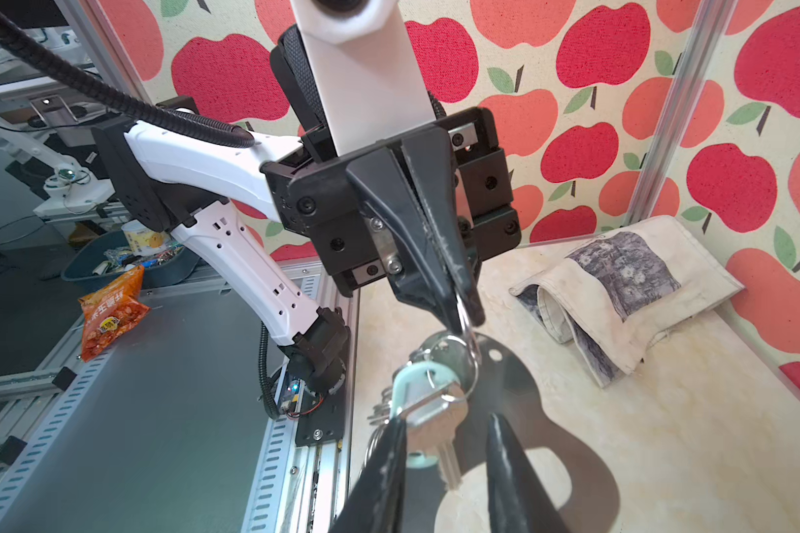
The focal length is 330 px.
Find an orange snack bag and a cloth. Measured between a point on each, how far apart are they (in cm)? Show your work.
Orange snack bag: pixel (113, 310), depth ≈ 64.3 cm
Cloth: pixel (642, 277), depth ≈ 62.8 cm
Offset across the image ≈ 102.2 cm
Depth offset = 64.3 − 62.8 = 1.5 cm
Distance = √(offset across the image² + depth offset²) = √(102.2² + 1.5²) = 102.2 cm
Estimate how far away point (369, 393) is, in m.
0.568
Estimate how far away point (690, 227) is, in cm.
73.2
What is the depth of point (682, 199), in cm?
74.0
